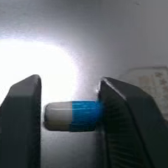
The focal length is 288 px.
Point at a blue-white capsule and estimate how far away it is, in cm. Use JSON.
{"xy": [71, 115], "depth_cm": 9.7}
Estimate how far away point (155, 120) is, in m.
0.070
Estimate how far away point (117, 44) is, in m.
0.115
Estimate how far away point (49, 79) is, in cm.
10.6
